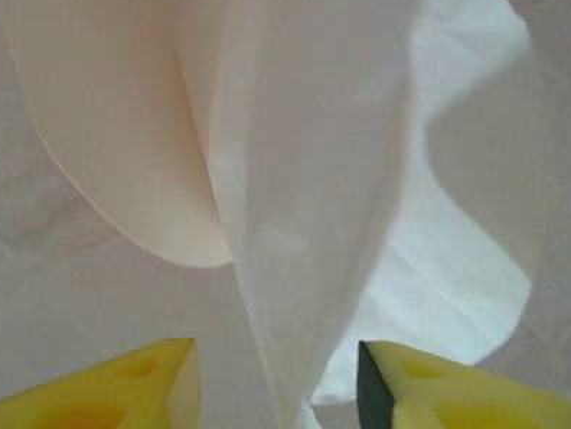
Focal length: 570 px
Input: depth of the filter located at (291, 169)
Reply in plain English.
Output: 16 centimetres or so.
